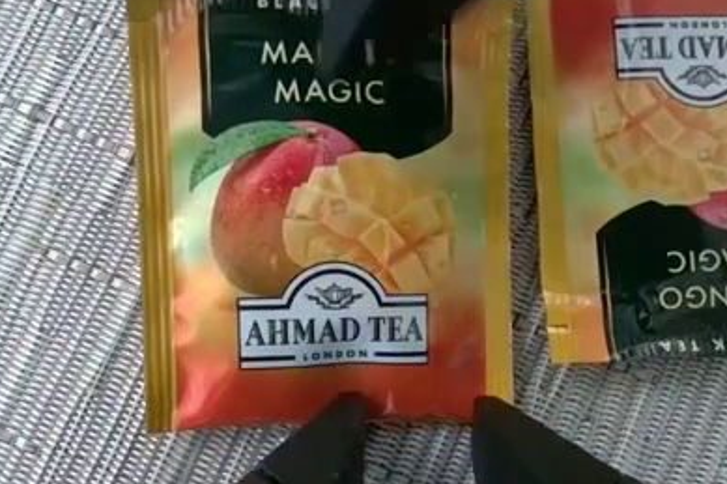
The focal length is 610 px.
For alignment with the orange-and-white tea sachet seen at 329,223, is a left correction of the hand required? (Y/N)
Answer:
Y
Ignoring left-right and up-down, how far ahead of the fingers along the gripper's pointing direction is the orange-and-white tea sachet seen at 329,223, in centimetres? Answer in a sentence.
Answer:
The axial distance from the jaws to the orange-and-white tea sachet seen at 329,223 is 1.3 centimetres.
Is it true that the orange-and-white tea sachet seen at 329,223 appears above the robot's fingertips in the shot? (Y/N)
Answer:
Y.
